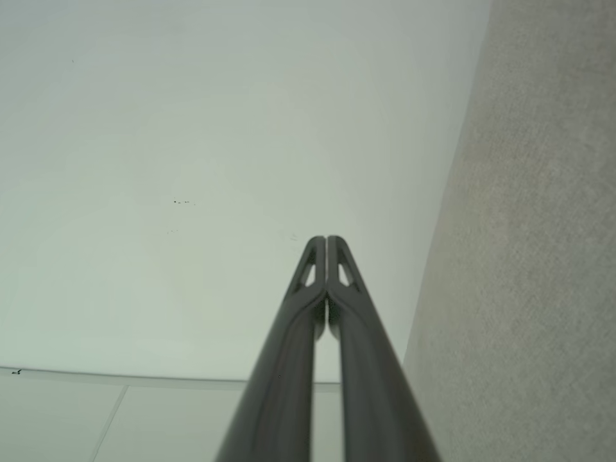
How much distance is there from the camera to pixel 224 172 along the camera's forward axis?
0.670 m

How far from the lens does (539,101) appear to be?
20.1cm

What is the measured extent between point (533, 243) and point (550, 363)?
7.7 cm

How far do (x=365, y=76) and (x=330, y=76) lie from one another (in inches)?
2.40

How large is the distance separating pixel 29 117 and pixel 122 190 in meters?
0.217

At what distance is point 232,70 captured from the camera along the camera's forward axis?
0.552 meters

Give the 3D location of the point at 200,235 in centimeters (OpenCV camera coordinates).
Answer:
(-26.0, 1.0, 77.6)

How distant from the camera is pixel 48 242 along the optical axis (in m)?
0.771

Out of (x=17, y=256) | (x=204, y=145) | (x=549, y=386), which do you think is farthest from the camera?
(x=17, y=256)

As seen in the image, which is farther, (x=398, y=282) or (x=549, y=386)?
(x=398, y=282)

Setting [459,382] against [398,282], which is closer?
[459,382]

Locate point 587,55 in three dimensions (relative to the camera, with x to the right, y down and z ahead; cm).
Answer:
(15.6, -9.8, 16.1)

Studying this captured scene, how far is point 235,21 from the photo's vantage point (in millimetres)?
506

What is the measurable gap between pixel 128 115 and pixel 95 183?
0.194m

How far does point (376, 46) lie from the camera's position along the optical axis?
0.507 metres

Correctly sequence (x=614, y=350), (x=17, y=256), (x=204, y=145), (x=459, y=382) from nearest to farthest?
1. (x=614, y=350)
2. (x=459, y=382)
3. (x=204, y=145)
4. (x=17, y=256)

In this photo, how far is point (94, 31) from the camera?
53.4cm

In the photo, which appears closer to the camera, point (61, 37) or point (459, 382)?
point (459, 382)

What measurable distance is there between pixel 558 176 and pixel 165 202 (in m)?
0.725

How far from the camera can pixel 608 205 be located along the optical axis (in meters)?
0.149

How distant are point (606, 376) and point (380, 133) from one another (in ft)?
1.682

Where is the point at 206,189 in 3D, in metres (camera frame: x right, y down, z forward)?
(-0.221, -0.092, 0.699)

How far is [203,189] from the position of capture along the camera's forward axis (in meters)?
0.699
